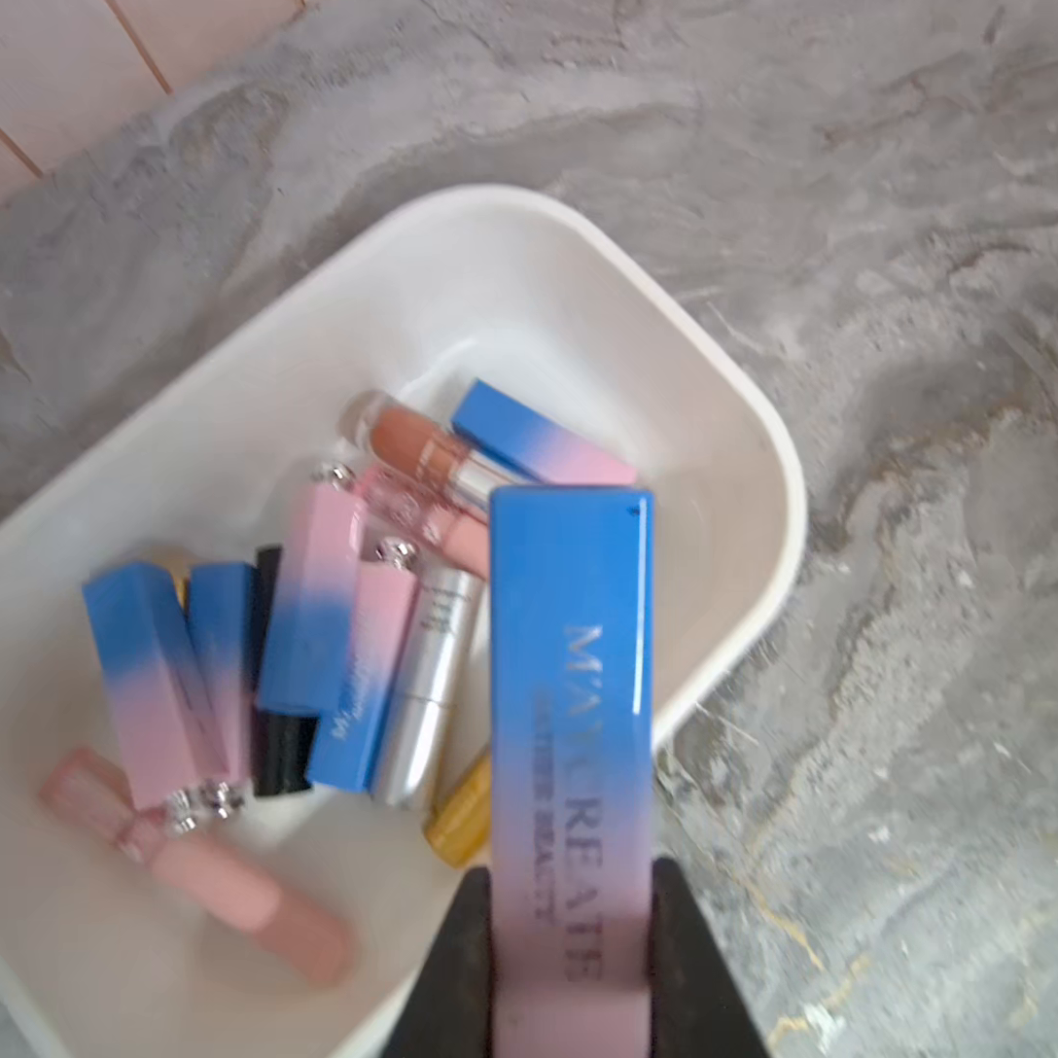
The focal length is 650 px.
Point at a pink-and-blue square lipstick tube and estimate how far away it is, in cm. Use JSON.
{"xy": [571, 537], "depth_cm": 7.8}
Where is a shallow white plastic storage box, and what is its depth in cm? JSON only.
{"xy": [486, 285], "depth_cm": 24.0}
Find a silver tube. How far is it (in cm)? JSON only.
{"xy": [441, 625], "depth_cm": 22.5}
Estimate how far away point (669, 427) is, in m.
0.241
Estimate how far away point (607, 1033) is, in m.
0.078
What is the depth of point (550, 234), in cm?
21.1
